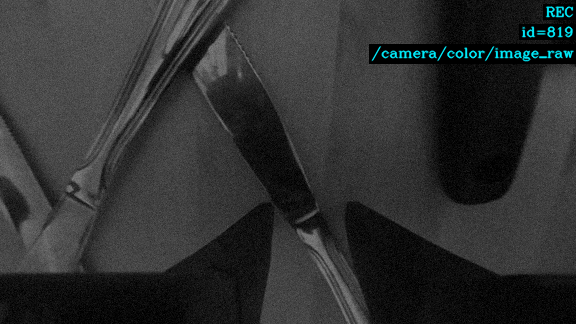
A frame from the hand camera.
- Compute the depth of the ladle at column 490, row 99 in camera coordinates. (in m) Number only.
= 0.085
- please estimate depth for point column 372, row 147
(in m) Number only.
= 0.097
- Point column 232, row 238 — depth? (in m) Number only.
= 0.072
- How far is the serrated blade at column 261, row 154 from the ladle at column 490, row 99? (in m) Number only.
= 0.071
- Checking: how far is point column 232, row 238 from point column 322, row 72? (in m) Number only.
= 0.056
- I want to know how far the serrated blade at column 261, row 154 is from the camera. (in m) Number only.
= 0.094
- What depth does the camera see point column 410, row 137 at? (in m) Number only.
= 0.097
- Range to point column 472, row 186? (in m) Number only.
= 0.093
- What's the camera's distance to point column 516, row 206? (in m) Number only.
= 0.106
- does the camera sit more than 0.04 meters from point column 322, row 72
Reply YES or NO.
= YES.
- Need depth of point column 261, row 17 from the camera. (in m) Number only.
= 0.087
